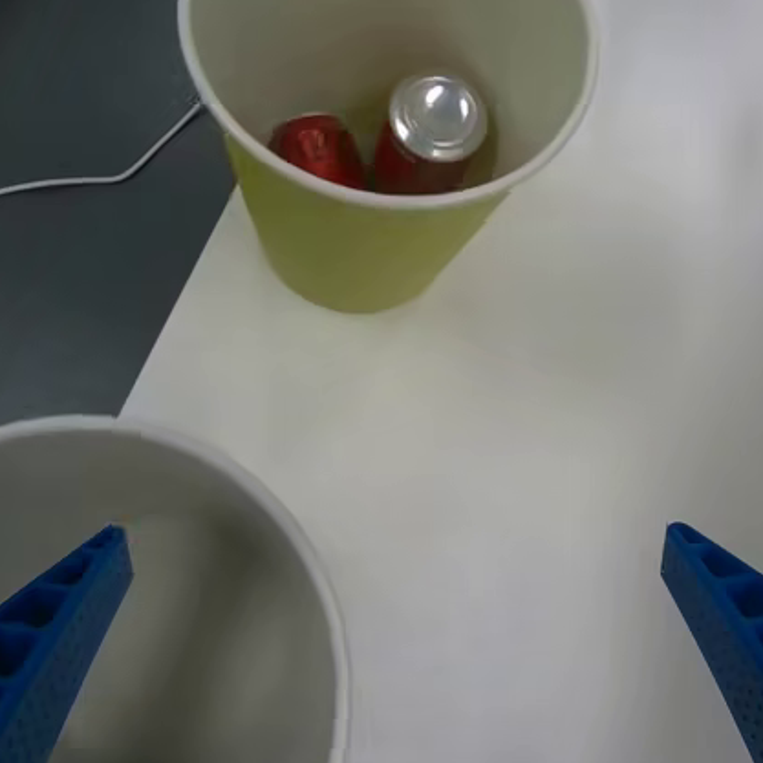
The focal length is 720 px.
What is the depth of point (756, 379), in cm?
58.4
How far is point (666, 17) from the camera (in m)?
0.688
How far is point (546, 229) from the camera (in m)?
0.601
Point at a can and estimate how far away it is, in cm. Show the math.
Pixel: (430, 132)
Edge pixels: (386, 124), (474, 151)
Span in pixels = √((474 - 386)² + (151 - 124)²) = 92 px
True span ≈ 5.4 cm
Distance = focal length × true span / span in pixels = 720 × 5.4 / 92 = 42.3 cm
